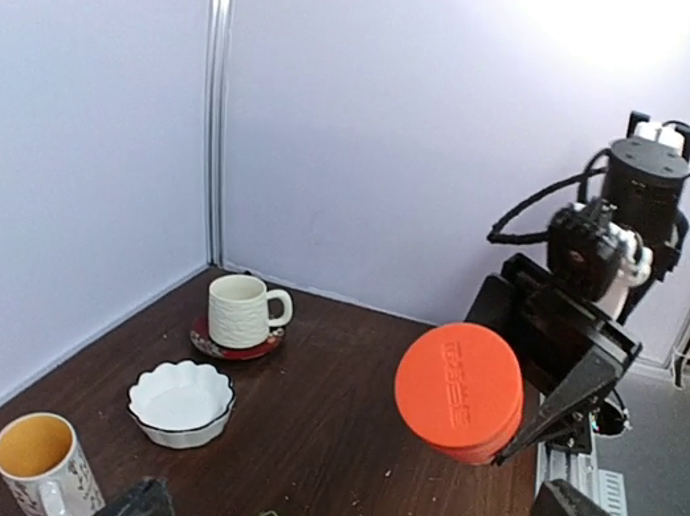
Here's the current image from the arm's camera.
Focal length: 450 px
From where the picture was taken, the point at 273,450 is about 50.6 centimeters away.
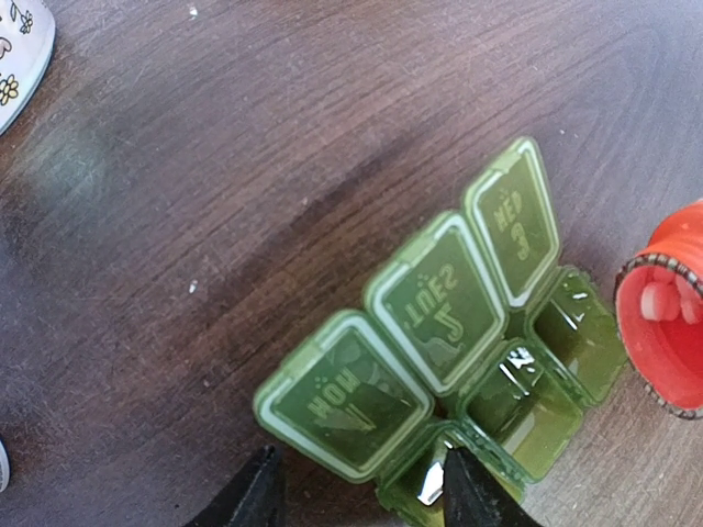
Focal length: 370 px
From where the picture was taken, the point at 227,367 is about 10.0 centimeters away.
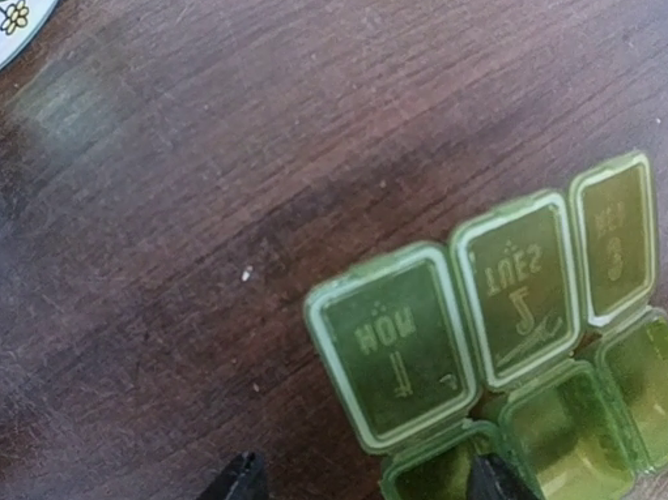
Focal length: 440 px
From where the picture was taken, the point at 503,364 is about 8.8 centimeters away.
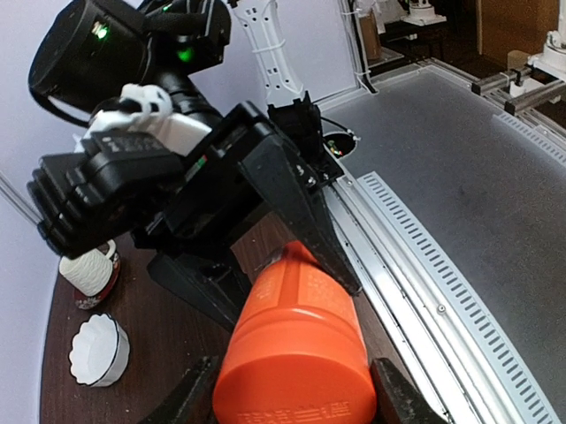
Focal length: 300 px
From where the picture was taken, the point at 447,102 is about 60.4 centimeters away.
